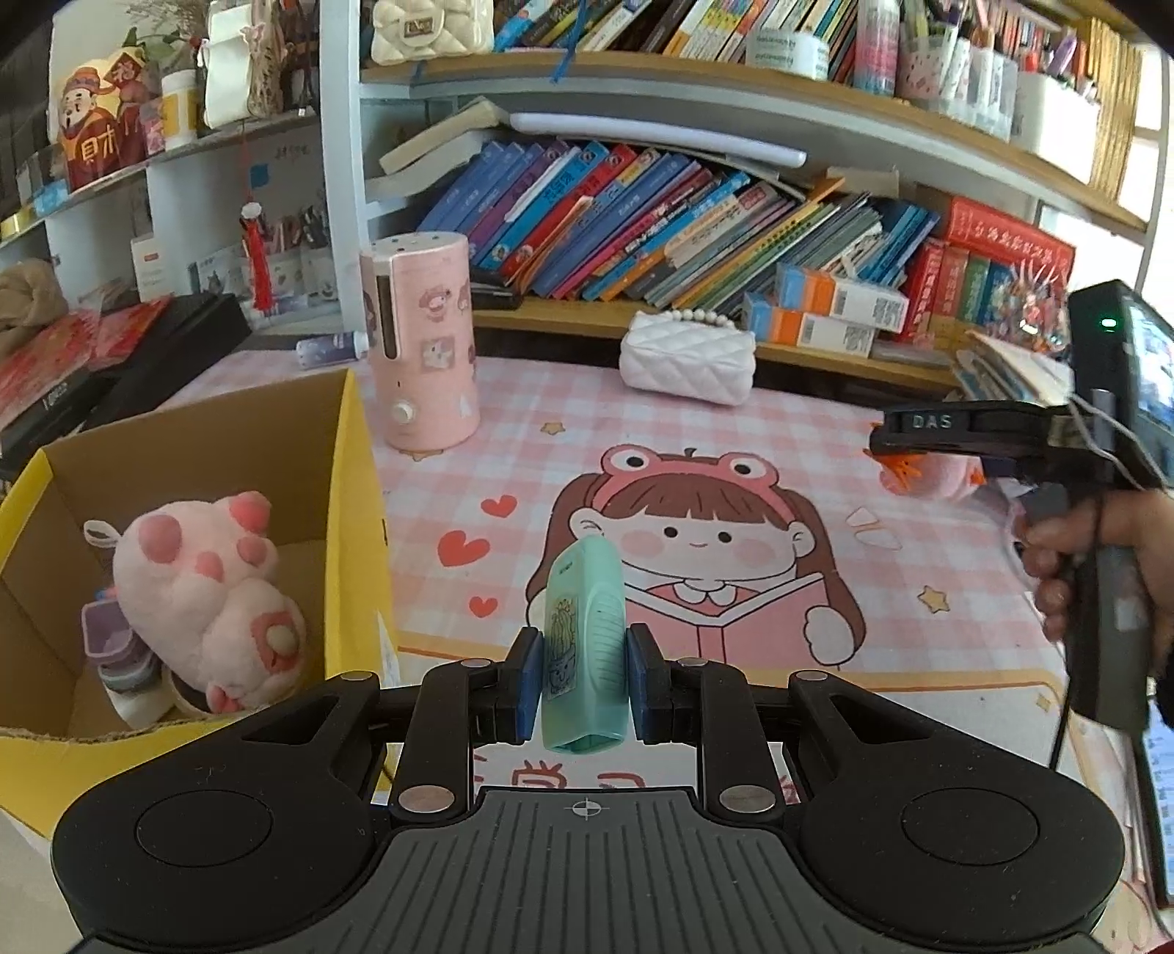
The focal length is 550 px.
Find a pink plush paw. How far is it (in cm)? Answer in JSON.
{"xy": [210, 588], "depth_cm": 18.3}
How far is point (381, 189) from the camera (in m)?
0.503
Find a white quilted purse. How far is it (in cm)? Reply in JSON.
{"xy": [687, 360], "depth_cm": 47.3}
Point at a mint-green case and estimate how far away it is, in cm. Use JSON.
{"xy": [585, 646], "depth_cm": 12.8}
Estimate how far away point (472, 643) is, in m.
0.288
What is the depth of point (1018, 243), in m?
0.467
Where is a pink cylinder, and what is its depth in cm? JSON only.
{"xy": [420, 338], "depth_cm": 36.6}
